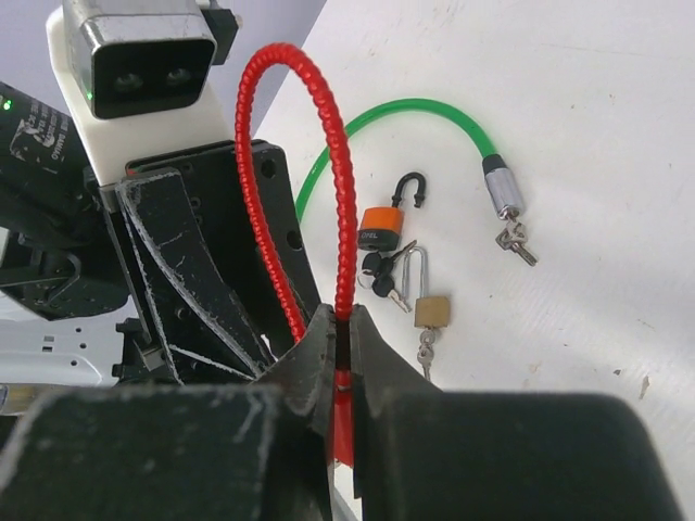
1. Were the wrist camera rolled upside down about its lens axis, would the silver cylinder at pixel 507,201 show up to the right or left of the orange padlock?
left
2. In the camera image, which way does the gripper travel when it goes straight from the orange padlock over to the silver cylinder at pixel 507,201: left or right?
right
